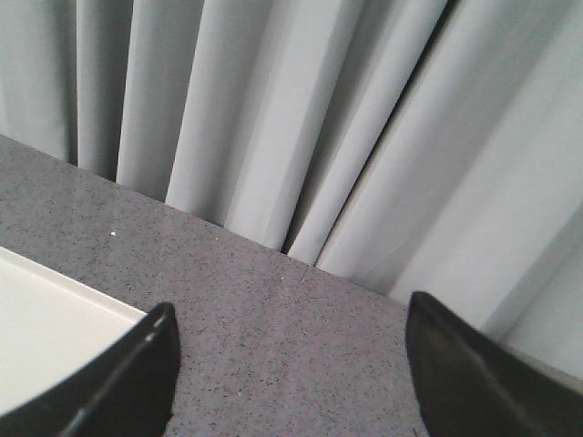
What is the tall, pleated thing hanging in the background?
A curtain
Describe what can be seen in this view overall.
A dark grey speckled surface stretches across the scene, with a light grey pleated curtain hanging behind it. A plain cream-white flat object lies at the left, partly out of view. Two blurry black gripper fingers reach in from the bottom.
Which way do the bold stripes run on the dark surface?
It has no stripes; it is speckled.
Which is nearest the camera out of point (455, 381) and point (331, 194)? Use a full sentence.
Depth-wise, of point (455, 381) and point (331, 194), the nearer is point (455, 381).
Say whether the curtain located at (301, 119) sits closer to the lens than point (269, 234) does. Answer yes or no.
Yes
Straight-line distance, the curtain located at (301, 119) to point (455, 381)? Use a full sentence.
Measured in 3D, the distance from the curtain located at (301, 119) to point (455, 381) is 47.0cm.
